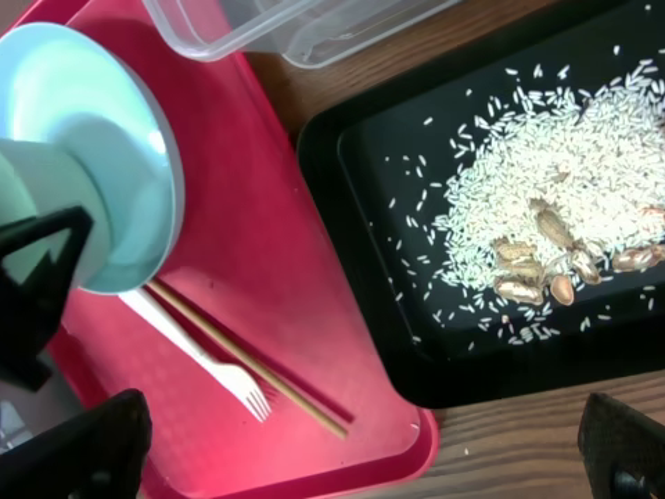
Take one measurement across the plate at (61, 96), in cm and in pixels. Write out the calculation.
Actual size ≈ 17.6 cm
Edges: (9, 32), (164, 258)
Size in pixels = √((164 - 9)² + (258 - 32)²) = 274 px
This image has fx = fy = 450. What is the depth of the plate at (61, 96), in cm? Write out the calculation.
Distance = focal length × actual size / size in pixels = 450 × 17.6 / 274 = 28.9 cm
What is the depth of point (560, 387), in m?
0.255
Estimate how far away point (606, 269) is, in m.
0.255
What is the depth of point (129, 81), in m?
0.274
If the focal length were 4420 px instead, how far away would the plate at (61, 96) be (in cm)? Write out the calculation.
Distance = focal length × actual size / size in pixels = 4420 × 17.6 / 274 = 283.9 cm
